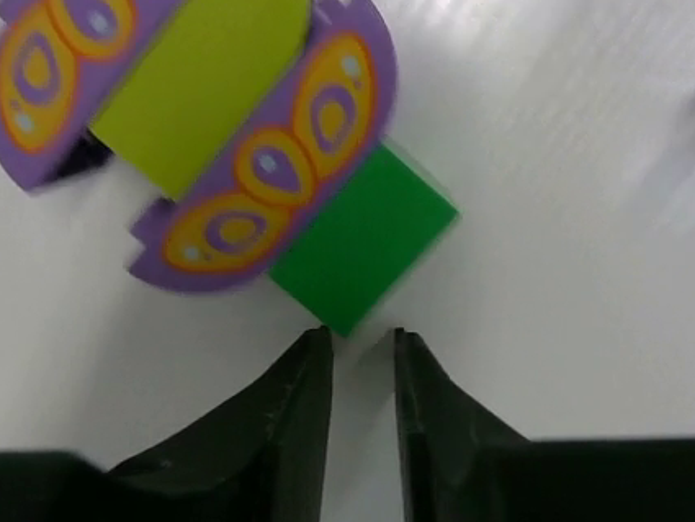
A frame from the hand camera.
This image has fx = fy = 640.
Between the point at (659, 51) and the point at (363, 377), how far is it? (Unit: meters)
0.097 meters

Quick one: depth of the point at (659, 51)? (Unit: meters)
0.129 meters

Which object has the greater depth, the point at (38, 139) or the point at (404, 310)?
the point at (404, 310)

Distance, the point at (38, 139) to the point at (676, 347)? (Unit: meters)
0.140 meters

